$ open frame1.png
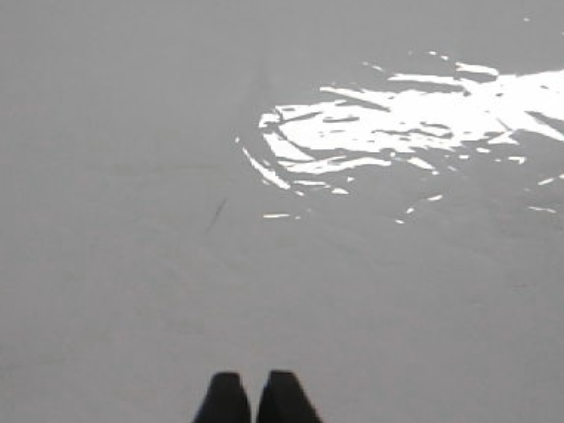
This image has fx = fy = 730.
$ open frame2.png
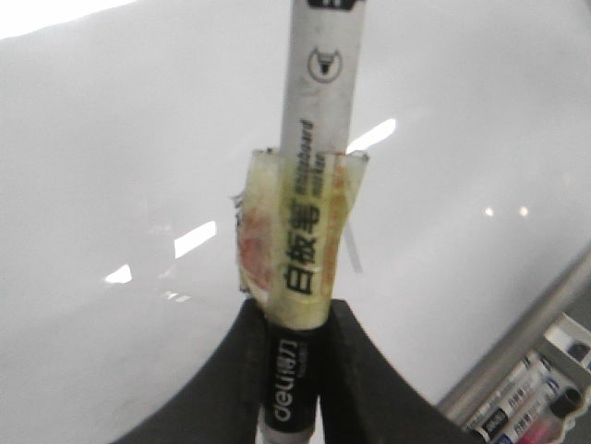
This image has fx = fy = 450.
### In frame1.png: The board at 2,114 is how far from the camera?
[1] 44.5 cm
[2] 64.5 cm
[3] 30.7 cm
[3] 30.7 cm

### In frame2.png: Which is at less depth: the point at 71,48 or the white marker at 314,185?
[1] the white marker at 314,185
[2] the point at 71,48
[1] the white marker at 314,185

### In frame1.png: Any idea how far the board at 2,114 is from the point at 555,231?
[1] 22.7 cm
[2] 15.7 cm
[1] 22.7 cm

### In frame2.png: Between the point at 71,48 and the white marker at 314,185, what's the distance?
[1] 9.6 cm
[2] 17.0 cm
[2] 17.0 cm

